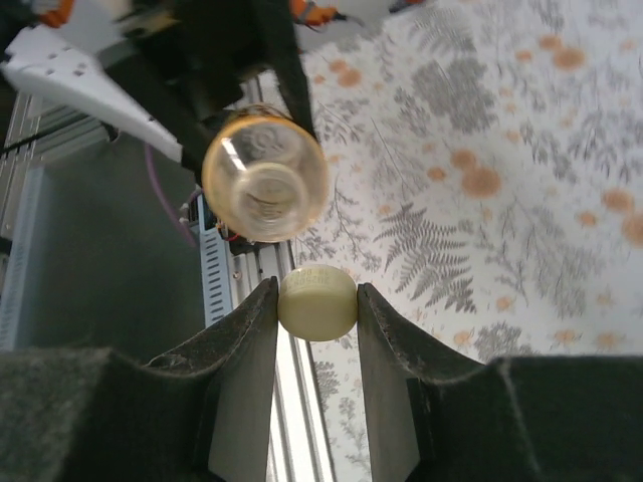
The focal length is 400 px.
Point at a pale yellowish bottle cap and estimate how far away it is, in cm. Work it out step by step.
Position in the image: (316, 300)
Edges: (317, 264), (317, 341)
Size in pixels = 341 - 264 = 77 px
Physical size ~ 2.8 cm
Distance = focal length * physical size / size in pixels = 400 * 2.8 / 77 = 14.5 cm
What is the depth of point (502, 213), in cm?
46.2
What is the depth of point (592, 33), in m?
0.532
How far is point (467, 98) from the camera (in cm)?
54.7
